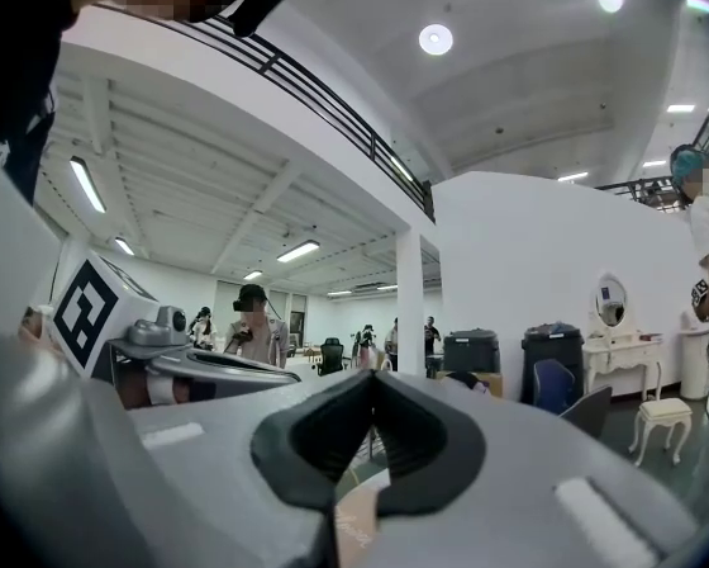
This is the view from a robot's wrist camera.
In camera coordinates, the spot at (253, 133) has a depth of 1.06 m.
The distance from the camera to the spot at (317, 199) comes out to 2.13 m.
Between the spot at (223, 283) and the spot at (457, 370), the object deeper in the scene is the spot at (223, 283).
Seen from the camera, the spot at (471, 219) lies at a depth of 2.53 m.
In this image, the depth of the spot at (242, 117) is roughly 0.91 m.
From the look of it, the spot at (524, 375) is 1.33 m from the camera.
